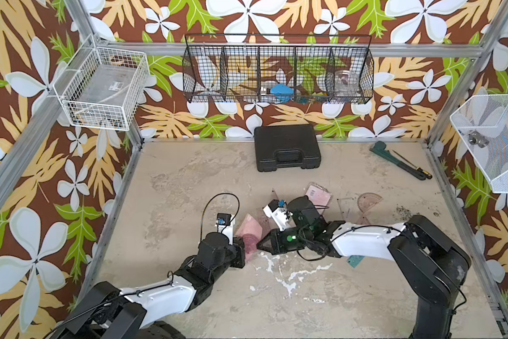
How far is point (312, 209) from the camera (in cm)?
74.9
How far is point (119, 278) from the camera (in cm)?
88.9
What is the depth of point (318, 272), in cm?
89.9
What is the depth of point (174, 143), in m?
1.26
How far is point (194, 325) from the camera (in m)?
0.81
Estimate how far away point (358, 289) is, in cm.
86.8
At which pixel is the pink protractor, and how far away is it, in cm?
(366, 201), 105.3 cm
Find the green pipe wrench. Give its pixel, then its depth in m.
(379, 147), 1.195 m
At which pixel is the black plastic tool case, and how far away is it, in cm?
(276, 145), 117.1 cm
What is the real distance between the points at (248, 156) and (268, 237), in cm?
40.0
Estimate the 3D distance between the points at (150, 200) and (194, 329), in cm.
46.3
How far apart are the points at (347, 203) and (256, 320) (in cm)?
47.4
